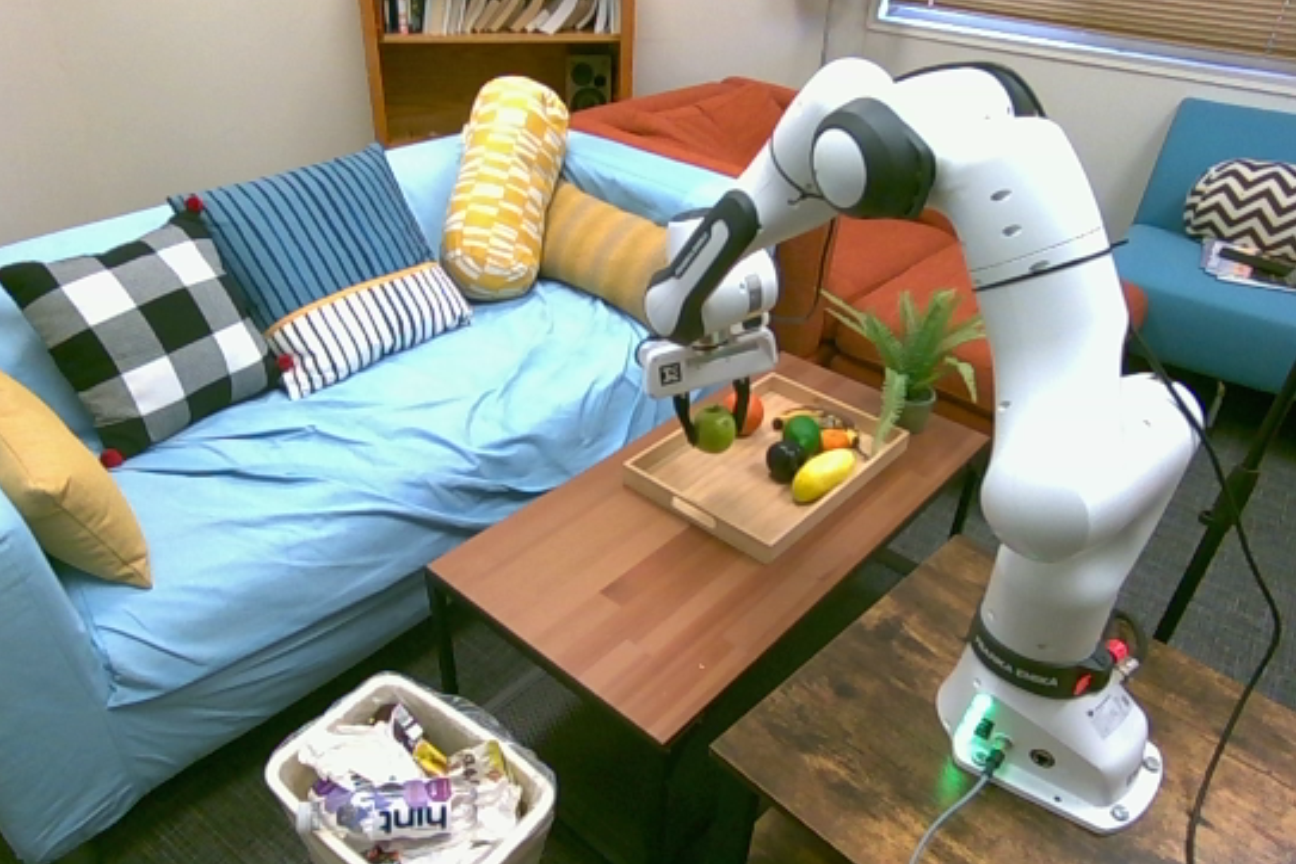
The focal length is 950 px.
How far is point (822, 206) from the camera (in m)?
0.99
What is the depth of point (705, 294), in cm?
110.7
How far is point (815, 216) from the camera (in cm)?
100.3
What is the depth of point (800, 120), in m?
0.94
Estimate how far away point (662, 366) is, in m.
1.33
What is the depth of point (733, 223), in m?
1.03
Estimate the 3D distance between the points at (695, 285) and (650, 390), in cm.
26.6
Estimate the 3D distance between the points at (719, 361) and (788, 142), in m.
0.44
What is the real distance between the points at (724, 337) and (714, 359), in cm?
5.0
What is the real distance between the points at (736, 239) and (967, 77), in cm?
28.7
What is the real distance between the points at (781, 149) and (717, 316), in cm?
24.6
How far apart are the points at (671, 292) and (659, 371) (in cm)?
20.7
